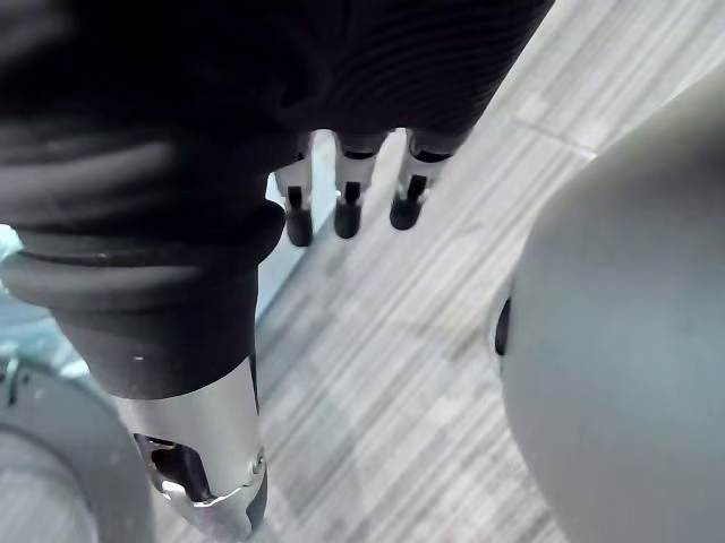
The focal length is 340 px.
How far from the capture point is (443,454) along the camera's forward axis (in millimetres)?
590

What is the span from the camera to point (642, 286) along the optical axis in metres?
0.170

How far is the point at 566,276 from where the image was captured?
8.18 inches

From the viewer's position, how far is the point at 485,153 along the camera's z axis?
2.181ft

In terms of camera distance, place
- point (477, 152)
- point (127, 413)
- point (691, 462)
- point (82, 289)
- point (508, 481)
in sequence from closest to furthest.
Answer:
point (82, 289), point (127, 413), point (691, 462), point (508, 481), point (477, 152)

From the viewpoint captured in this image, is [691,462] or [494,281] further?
[494,281]

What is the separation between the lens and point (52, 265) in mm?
50

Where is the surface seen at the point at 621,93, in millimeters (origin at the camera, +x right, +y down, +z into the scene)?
(462, -325, 579)

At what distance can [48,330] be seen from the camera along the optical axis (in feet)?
1.431

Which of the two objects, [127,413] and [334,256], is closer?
[127,413]

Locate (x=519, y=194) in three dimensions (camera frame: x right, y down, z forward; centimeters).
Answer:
(30.5, -16.2, 62.2)

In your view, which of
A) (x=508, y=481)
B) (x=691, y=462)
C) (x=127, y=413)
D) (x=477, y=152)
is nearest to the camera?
(x=127, y=413)

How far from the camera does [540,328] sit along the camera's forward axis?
8.60 inches

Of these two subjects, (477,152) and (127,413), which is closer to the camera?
(127,413)

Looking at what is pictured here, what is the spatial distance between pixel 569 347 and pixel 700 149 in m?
0.125

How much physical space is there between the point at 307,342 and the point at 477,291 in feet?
1.226

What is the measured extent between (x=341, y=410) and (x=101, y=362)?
2.212ft

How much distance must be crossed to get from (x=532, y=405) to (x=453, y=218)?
494 millimetres

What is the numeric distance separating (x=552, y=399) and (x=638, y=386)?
0.053 metres

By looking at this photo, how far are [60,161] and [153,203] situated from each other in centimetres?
1.1

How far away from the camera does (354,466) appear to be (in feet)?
2.153

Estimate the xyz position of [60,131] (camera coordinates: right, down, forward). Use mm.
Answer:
(-34, -18, 39)

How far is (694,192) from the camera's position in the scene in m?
0.168
